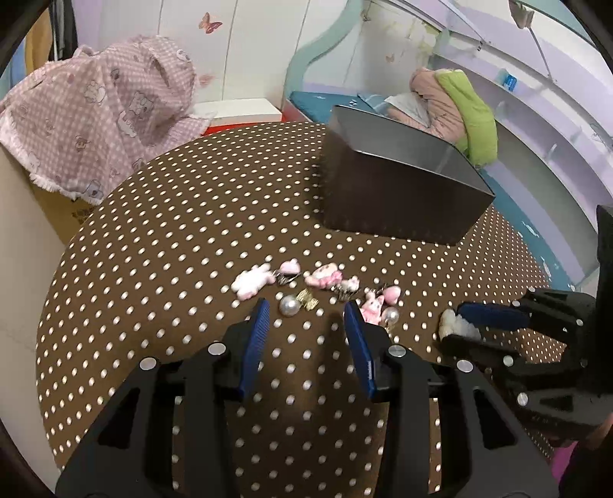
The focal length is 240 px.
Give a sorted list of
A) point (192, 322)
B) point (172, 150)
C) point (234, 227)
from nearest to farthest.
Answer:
point (192, 322) < point (234, 227) < point (172, 150)

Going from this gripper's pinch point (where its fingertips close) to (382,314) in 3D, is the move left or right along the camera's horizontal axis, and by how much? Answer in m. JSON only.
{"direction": "right", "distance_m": 0.047}

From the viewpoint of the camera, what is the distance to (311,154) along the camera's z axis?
0.24 meters

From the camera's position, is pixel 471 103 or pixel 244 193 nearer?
pixel 244 193

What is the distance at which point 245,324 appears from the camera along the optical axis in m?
0.09

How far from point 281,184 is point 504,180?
1712mm

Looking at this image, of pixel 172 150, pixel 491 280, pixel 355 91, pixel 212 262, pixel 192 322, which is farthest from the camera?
pixel 355 91

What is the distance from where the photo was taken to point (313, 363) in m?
0.11

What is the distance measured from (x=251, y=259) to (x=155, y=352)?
0.08 m

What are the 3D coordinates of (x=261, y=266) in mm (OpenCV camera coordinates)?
(-27, 11, 137)

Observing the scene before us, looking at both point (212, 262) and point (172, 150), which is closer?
point (212, 262)

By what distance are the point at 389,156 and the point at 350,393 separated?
21.9 cm

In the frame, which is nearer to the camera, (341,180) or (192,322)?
(192,322)

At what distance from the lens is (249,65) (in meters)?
1.00

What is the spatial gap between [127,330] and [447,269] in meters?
0.24

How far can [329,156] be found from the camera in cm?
17.7

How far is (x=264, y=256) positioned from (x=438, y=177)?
130 mm

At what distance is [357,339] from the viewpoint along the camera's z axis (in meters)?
0.09

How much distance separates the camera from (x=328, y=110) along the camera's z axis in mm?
1116

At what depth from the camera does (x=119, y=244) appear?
5.11 inches

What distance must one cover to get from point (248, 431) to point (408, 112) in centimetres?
149.9

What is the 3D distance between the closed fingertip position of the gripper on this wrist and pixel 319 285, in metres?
0.02

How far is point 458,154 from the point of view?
19.8 centimetres

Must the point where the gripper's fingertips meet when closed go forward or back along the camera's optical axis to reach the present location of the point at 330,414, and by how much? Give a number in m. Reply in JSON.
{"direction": "back", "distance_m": 0.033}

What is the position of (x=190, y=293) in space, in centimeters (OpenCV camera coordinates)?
(-6.7, 2.7, 12.4)

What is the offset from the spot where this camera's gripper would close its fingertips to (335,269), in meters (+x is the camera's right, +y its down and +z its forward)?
(0.019, -0.020, 0.021)

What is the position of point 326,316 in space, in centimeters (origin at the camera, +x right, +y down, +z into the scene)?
(1.2, 4.1, 13.3)
